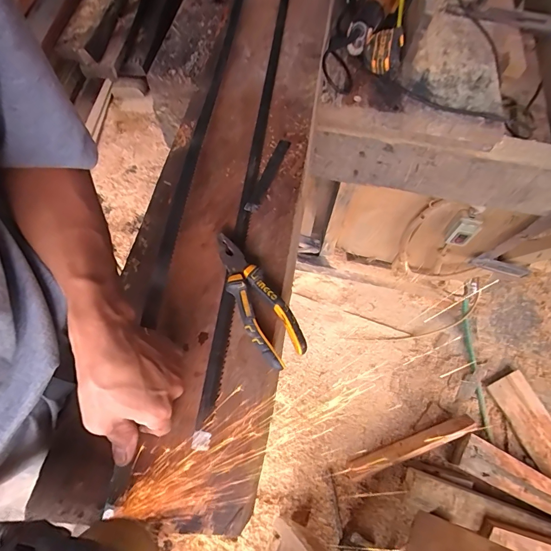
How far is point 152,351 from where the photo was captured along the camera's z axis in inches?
12.66

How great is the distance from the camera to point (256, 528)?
3.427 ft

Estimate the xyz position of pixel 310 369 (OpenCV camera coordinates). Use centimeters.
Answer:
(12.5, 33.8, 124.8)

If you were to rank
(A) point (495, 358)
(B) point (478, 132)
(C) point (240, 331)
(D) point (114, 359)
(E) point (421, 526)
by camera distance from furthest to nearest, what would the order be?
1. (A) point (495, 358)
2. (E) point (421, 526)
3. (B) point (478, 132)
4. (C) point (240, 331)
5. (D) point (114, 359)

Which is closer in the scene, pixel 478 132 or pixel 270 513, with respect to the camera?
pixel 478 132

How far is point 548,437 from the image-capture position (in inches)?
45.36

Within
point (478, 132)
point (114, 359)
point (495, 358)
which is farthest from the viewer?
point (495, 358)

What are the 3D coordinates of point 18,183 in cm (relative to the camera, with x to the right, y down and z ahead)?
(-23.3, -8.4, 31.3)

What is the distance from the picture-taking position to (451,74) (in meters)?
0.67

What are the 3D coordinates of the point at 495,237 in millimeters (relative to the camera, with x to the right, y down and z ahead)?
(604, -104, 951)

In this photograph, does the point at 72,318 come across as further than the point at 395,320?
No

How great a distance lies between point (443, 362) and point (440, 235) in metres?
0.51

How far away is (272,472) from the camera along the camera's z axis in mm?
1117

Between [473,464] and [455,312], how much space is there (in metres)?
0.51

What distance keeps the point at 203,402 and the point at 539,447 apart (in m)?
1.30

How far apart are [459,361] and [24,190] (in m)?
1.35

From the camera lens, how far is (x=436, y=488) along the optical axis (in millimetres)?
1012

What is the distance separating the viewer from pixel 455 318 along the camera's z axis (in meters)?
1.29

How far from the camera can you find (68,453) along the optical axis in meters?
0.35

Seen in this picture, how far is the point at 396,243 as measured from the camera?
109.9 centimetres

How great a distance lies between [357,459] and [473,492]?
34.0 cm

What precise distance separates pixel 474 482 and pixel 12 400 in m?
1.28

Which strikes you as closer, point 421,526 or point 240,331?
point 240,331
